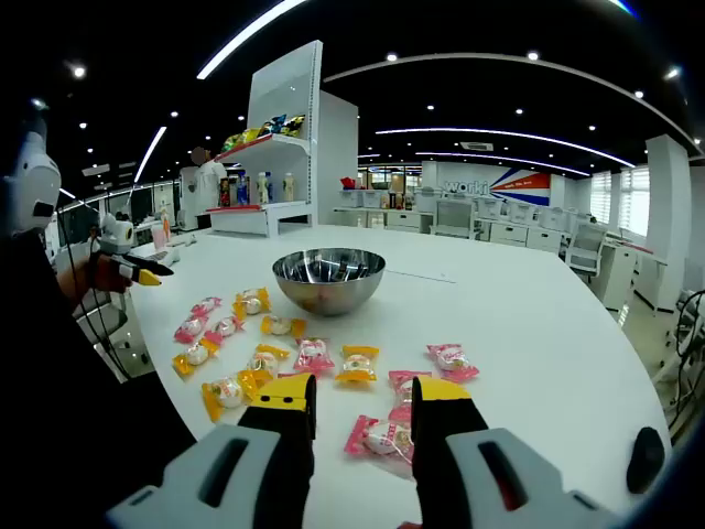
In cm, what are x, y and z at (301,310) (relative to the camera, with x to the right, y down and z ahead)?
(-11.5, 8.4, 42.2)

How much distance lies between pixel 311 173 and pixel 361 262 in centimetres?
103.9

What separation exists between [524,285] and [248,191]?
4.729ft

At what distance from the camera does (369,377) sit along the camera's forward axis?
244 millimetres

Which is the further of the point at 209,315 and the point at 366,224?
the point at 366,224

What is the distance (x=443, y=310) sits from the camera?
41.8 cm

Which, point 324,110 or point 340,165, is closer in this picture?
point 324,110

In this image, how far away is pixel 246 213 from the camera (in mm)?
1143

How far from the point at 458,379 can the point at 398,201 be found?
2611 mm

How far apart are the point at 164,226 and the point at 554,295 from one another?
1.952 meters

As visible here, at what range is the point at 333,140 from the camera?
3002 mm

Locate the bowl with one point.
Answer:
(328, 279)

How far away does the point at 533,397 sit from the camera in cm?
18.9

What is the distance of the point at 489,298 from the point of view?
1.499 ft

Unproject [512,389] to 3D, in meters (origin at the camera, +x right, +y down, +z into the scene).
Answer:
(0.184, 0.152, 0.212)

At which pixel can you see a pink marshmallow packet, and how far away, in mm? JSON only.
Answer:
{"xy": [382, 438], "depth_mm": 161}

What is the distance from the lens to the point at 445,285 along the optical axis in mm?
528

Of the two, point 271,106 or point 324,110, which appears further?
point 324,110

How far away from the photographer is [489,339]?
0.316 meters
